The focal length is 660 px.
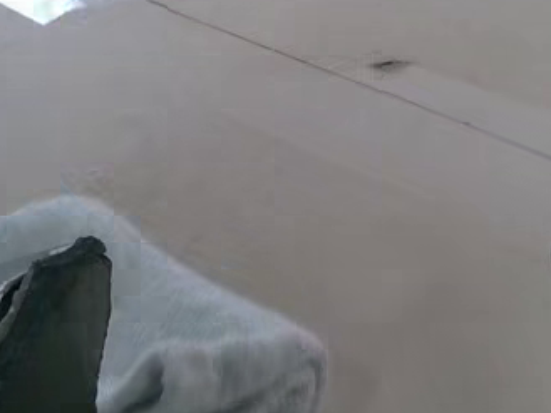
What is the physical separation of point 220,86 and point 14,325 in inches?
7.80

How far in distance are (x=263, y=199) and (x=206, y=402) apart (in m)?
0.088

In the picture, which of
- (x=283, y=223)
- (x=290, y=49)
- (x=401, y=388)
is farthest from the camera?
(x=290, y=49)

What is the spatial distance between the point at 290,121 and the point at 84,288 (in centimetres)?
15.7

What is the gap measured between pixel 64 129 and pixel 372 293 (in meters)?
0.146

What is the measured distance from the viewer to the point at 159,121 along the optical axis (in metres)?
0.250

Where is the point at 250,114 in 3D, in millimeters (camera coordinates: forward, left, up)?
(243, 10, 34)

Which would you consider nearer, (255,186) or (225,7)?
(255,186)

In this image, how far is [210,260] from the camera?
0.200 metres

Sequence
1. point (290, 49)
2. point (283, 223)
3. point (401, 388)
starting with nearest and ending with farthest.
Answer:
point (401, 388)
point (283, 223)
point (290, 49)

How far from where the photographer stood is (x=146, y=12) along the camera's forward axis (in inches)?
12.00

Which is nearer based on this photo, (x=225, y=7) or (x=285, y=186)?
(x=285, y=186)

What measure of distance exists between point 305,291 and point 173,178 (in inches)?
2.78

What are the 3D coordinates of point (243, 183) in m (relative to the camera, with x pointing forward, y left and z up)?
(0.220, 0.011, 0.008)

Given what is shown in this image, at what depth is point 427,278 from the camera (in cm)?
18.0

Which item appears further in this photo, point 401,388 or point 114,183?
point 114,183

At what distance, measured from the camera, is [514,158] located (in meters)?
0.205

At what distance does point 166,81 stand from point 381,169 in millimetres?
104

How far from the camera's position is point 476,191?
20.0 centimetres

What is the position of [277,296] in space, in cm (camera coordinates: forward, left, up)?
(18.5, 0.0, -2.5)

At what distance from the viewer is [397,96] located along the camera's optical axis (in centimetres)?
23.5

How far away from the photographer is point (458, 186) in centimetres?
20.2

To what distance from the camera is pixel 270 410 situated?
0.487 feet
